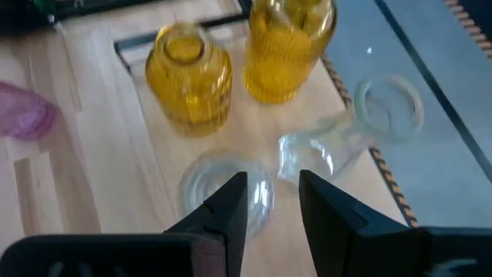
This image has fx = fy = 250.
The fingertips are twenty-seven centimetres off the table.
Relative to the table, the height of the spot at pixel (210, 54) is twenty-four centimetres.
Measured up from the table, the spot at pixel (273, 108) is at fifteen centimetres.
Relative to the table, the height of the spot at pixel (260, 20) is twenty-four centimetres.
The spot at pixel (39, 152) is zero centimetres above the table.
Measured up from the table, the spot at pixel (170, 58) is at twenty-four centimetres.
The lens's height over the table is thirty-seven centimetres.
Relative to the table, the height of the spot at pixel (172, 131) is fifteen centimetres.
